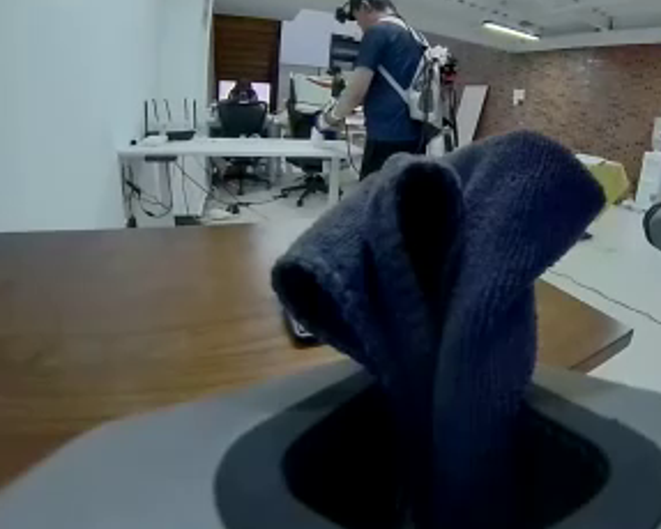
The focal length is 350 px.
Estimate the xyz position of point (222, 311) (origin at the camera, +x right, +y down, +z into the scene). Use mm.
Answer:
(-118, 53, 399)

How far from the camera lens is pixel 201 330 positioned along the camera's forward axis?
0.372m

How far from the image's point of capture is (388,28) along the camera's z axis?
1.287 metres

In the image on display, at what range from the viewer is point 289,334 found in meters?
0.371

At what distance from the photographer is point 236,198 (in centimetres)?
276.4

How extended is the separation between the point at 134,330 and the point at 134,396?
89 millimetres

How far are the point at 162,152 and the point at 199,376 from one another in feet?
4.770

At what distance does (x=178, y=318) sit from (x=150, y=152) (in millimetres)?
1370

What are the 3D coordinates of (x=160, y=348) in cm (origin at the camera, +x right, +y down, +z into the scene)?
(-16.5, 8.4, 34.6)

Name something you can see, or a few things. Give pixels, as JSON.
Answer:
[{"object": "cloth", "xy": [457, 267]}]

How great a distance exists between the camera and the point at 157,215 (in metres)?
1.644

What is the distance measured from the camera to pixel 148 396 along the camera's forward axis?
29.6 centimetres

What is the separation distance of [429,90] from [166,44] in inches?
68.32

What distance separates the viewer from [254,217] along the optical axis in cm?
244.5

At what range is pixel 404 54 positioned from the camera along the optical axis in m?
1.309
